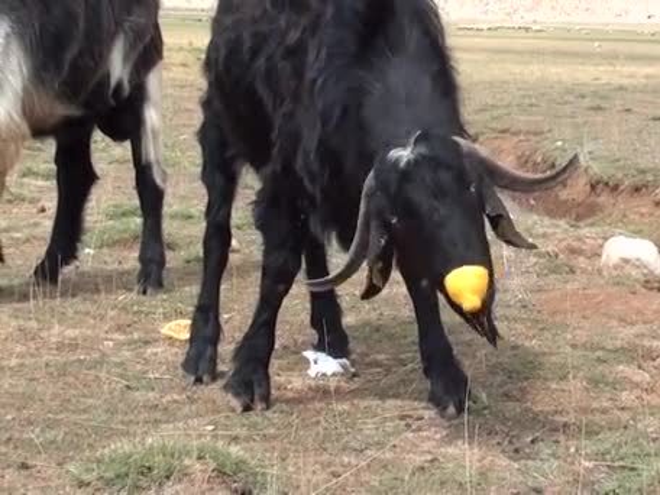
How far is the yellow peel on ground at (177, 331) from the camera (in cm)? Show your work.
Edges: (159, 329), (190, 329)
Real size: about 18.0 cm
Size in the image = 190 - 159 = 31 px
Focal length: about 1350 px
Depth = focal length * real size / size in the image = 1350 * 18.0 / 31 = 783.9 cm
